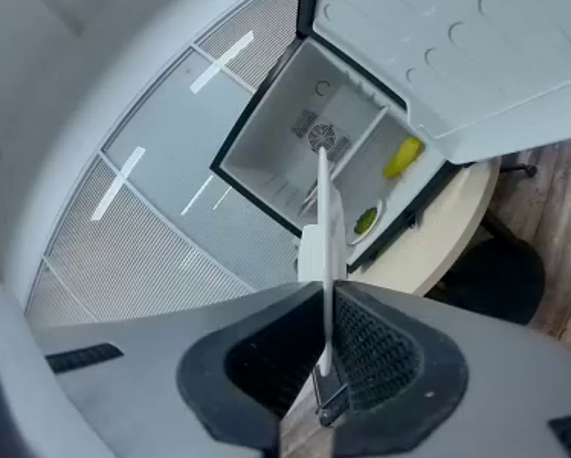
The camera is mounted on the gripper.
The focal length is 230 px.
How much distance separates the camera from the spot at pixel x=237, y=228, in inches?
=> 63.2 inches
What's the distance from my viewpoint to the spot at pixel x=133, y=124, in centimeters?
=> 157.3 centimeters
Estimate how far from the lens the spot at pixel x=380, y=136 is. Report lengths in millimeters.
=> 600 millimeters
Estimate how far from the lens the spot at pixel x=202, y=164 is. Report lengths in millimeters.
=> 1580 millimeters
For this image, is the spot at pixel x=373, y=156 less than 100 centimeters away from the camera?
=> yes
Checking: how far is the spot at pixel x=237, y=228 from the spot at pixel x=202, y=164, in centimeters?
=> 51.4 centimeters
